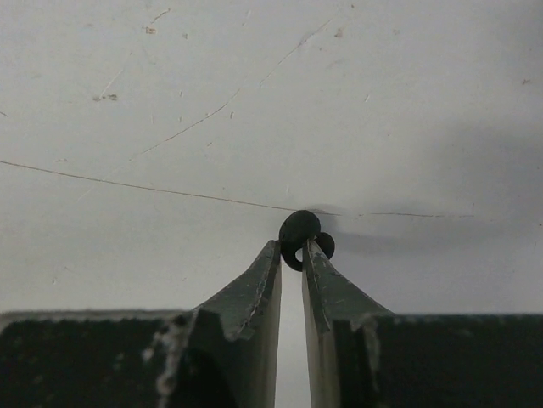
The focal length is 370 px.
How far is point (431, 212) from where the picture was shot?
170 millimetres

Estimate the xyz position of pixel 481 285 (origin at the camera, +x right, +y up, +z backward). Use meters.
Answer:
(0.119, -0.046, -0.198)

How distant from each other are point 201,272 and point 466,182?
5.07 inches

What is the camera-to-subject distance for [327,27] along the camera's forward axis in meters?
0.128

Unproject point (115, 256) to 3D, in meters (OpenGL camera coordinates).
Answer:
(-0.062, -0.021, -0.148)

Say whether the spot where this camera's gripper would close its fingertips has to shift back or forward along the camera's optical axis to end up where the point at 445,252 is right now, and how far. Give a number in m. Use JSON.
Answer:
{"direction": "forward", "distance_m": 0.033}

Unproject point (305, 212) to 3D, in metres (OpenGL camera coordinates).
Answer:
(0.015, -0.003, -0.156)

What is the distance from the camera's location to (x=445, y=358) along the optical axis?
0.031 metres

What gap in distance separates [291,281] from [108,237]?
82mm

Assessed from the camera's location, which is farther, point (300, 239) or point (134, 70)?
point (300, 239)

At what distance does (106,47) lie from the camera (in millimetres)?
118

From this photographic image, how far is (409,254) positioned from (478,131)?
66 millimetres

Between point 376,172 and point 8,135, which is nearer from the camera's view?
point 8,135

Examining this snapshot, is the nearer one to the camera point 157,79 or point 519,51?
point 157,79

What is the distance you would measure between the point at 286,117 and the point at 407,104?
5.1 centimetres

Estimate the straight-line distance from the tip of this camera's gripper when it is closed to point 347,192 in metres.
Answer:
0.035

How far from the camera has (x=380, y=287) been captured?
0.600 ft

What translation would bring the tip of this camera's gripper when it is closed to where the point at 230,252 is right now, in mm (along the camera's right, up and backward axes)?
(-26, -3, -8)

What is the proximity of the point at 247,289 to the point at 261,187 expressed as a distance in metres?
0.063

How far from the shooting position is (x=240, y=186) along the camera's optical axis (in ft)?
0.480

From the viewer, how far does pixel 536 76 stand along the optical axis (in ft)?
0.498

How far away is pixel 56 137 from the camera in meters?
0.127

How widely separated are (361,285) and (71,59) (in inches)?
5.94

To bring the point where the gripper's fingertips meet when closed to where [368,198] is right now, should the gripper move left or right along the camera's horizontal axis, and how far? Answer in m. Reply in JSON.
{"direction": "right", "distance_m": 0.035}

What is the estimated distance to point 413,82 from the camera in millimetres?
142
